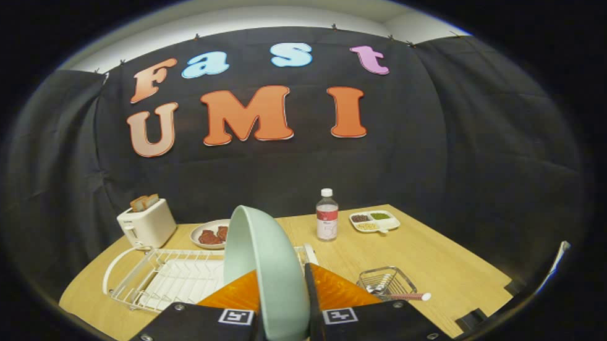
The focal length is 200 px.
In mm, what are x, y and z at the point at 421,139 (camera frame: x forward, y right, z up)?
(838, 563, 184)

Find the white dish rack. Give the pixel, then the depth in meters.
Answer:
(161, 273), 0.358 meters

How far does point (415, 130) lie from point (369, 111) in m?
0.249

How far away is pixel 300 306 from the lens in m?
0.076

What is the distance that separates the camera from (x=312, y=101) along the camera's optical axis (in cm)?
77.2

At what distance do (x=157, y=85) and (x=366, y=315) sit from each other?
105.2 cm

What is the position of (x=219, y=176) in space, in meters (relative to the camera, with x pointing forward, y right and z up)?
(0.771, -0.340, -0.021)

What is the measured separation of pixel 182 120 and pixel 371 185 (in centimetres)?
86.6

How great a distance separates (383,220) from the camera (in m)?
0.640

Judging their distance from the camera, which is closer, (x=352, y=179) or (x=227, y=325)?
(x=227, y=325)

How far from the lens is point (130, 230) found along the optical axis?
0.438 m

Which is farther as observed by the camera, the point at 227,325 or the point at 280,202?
the point at 280,202

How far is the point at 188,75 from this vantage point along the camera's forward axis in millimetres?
684

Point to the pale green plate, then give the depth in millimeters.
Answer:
(266, 273), 85 millimeters

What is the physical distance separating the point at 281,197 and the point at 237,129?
365 millimetres

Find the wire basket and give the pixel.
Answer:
(387, 280)

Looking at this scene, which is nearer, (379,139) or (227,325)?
(227,325)

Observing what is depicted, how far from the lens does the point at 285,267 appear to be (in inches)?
3.63

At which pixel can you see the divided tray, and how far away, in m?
(374, 220), 0.648 m

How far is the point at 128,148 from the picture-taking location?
0.688 meters

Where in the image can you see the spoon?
(407, 296)

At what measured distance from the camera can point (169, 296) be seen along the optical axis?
0.280 m
